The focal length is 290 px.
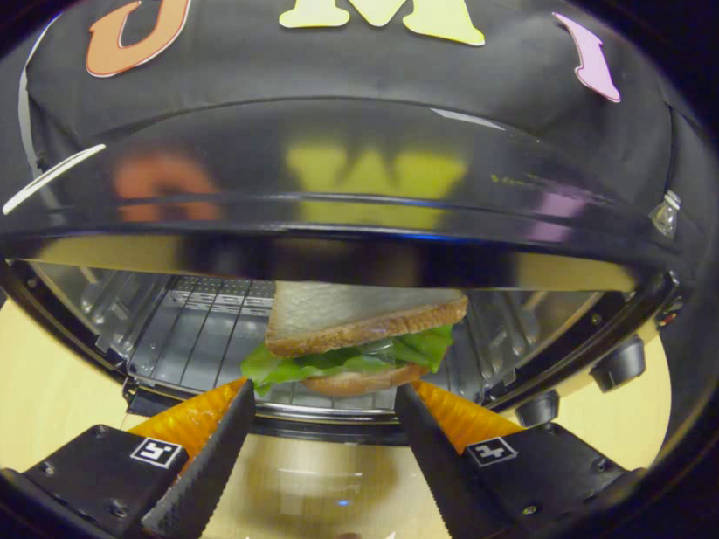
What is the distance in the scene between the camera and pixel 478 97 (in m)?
0.366

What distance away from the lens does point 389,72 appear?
0.350 meters

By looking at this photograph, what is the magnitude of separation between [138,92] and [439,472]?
627mm

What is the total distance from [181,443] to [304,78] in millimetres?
519

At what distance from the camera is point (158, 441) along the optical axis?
0.196 ft

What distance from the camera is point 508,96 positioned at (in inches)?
13.86

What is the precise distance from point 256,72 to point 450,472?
560 mm

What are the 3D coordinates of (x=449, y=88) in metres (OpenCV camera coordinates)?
(0.165, -0.342, 0.362)

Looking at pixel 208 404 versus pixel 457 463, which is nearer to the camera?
pixel 457 463

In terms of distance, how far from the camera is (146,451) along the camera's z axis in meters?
0.051

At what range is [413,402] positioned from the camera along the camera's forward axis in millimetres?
127

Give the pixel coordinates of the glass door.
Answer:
(311, 487)

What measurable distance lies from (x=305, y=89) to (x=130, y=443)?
1.695 feet

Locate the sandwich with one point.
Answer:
(355, 339)

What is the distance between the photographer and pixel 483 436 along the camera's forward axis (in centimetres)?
8.5

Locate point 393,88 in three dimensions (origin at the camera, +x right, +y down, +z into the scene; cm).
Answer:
(6.9, -33.6, 37.0)

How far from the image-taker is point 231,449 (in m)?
0.088
